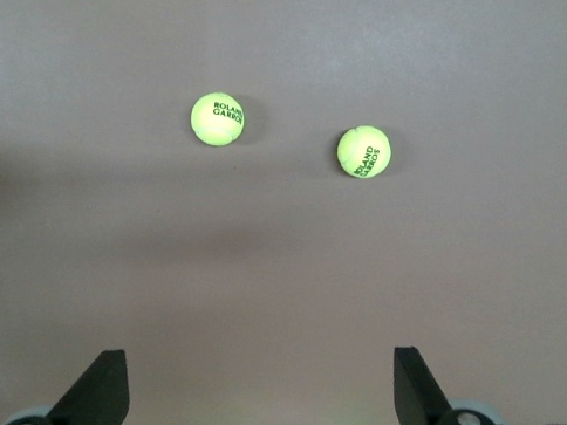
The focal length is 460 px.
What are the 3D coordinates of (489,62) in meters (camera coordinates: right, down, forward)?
(0.275, -0.201, 0.591)

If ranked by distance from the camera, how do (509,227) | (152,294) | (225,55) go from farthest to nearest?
1. (152,294)
2. (509,227)
3. (225,55)

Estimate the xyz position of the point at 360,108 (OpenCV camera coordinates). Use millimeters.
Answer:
(105, -143, 612)

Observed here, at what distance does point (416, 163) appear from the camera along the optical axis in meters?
0.629

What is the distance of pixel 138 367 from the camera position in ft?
2.363

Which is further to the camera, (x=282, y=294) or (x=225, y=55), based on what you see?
(x=282, y=294)

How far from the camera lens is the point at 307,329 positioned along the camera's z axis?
2.282 feet

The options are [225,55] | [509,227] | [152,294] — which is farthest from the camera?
[152,294]

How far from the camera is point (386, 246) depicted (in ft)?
2.165

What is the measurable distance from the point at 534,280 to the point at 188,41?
1.973ft

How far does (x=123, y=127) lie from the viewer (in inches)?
24.76

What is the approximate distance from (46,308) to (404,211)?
0.558 metres

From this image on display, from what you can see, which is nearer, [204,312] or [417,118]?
[417,118]

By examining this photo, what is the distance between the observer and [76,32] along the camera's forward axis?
599 mm

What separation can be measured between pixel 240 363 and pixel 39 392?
1.079 feet

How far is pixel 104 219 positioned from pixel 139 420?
0.337 m

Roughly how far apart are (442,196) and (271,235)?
9.86 inches

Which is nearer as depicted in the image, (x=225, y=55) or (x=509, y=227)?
(x=225, y=55)

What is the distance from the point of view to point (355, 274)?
671 millimetres

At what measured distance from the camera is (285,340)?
701 millimetres

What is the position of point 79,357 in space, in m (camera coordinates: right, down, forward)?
(-0.319, 0.226, 0.719)

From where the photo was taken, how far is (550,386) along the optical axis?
0.706 meters

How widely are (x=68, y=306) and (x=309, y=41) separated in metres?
0.528
